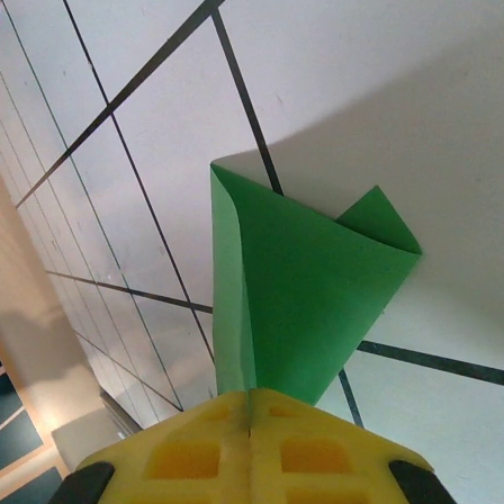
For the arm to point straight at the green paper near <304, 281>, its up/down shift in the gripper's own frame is 0.6 inches up.
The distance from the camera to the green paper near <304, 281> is 4.3 inches.
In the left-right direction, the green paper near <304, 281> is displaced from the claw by 0.6 inches to the right.
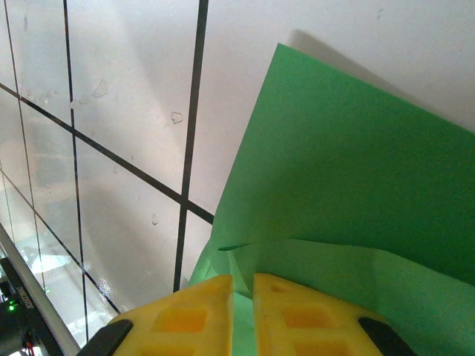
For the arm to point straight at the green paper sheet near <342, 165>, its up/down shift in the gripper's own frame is 1.8 inches up.
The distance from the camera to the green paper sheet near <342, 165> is 2.6 inches.
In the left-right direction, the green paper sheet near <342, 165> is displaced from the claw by 0.9 inches to the right.
